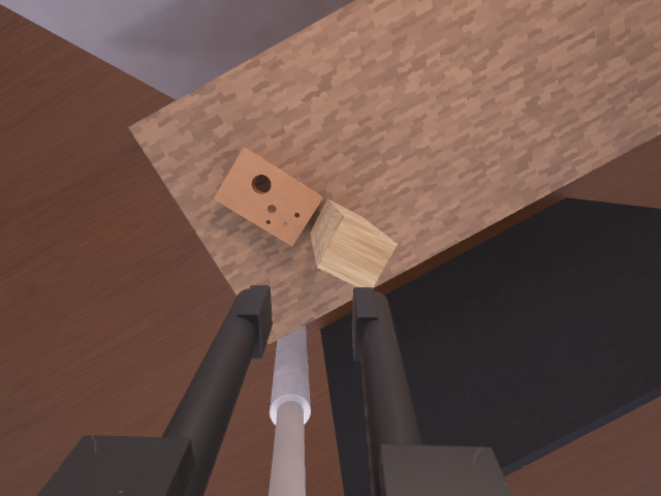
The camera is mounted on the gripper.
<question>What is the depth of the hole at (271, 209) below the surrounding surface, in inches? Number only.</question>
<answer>0.4</answer>
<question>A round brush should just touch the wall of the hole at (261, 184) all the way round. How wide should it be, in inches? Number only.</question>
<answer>1.4</answer>
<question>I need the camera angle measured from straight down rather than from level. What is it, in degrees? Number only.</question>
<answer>14</answer>
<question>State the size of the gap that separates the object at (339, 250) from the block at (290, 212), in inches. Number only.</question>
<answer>0.6</answer>
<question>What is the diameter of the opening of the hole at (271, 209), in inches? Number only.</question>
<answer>0.6</answer>
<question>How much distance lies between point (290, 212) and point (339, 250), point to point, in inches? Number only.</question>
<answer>8.5</answer>
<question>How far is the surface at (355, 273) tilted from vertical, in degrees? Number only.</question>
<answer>90</answer>
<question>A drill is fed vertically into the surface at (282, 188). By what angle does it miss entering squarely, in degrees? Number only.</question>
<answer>0</answer>
